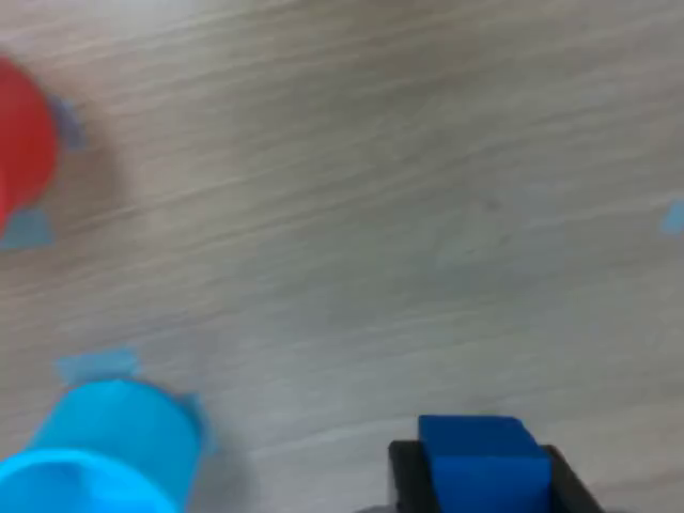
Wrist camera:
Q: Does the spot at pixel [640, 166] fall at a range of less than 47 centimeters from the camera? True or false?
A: true
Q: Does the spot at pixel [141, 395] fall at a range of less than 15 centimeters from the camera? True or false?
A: false
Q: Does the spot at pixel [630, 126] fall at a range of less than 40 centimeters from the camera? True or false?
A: true
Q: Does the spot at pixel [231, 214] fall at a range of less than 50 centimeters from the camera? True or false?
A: true
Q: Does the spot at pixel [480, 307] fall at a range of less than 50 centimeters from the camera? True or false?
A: true
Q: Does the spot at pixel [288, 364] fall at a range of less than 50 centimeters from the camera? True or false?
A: true
